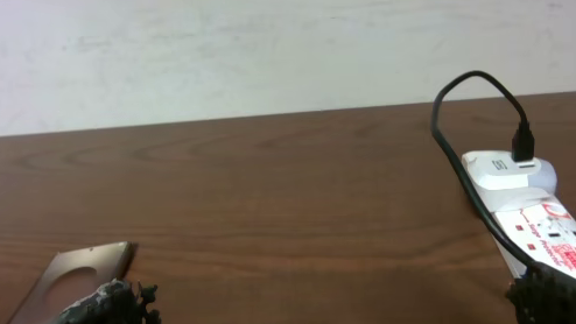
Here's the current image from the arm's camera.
Depth reading at pixel (x=290, y=153)?
Answer:
0.505 m
Tell me the distance between the camera and the pale wall at (x=299, y=32).
Answer:
0.561 m
In this picture, how far from the camera is the white socket strip at (x=545, y=229)?
Answer:
0.282 m
Where along the depth axis is the black plug at (x=521, y=149), counting from the camera?
Answer:
0.307 m
How far off is pixel (x=456, y=142) from whoever took this picture?
Answer:
0.462 m
